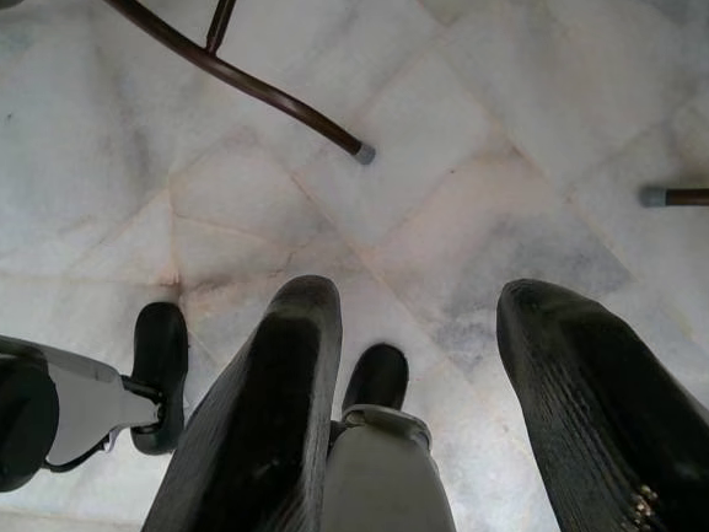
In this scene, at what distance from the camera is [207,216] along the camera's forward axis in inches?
27.29

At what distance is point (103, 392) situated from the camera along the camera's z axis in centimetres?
46.6

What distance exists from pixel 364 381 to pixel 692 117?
0.563 metres

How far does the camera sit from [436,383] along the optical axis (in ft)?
2.157

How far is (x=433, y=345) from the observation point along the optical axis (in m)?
0.661

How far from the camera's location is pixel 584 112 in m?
0.674

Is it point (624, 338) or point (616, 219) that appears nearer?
point (624, 338)

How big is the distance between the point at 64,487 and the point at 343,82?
2.254ft

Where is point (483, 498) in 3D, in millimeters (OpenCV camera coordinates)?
(166, 299, 643)

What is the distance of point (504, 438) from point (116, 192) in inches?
24.91

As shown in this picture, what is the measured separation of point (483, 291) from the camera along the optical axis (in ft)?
2.174

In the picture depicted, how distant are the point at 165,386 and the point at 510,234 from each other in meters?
0.496

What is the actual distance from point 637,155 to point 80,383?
709 mm

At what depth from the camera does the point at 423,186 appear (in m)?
0.678

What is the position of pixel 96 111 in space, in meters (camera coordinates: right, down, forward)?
(-0.379, -0.227, 0.714)

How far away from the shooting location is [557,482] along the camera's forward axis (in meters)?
0.076

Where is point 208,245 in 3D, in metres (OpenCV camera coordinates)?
(-0.205, -0.029, 0.691)

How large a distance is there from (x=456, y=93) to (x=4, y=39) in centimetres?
68.1

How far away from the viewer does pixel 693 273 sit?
651mm

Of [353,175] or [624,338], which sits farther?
[353,175]

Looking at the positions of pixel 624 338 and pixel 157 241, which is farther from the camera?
pixel 157 241
